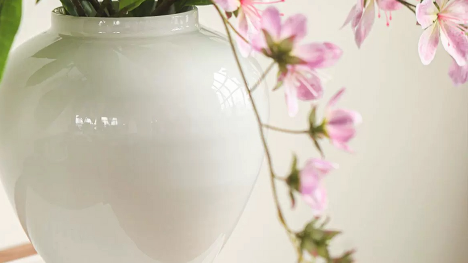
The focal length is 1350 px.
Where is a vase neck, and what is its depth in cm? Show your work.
Position in the image: (124, 25)
Edge pixels: (51, 26), (198, 23)
Size in pixels = √((198 − 51)² + (26 − 23)²) = 147 px
Physical size ≈ 10.9 cm
Distance = focal length × physical size ÷ size in pixels = 1350 × 10.9 ÷ 147 = 100.1 cm
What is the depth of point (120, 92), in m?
0.963
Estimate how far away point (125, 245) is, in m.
0.986
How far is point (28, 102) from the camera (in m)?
0.979
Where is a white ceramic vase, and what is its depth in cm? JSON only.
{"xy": [126, 154], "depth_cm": 95.6}
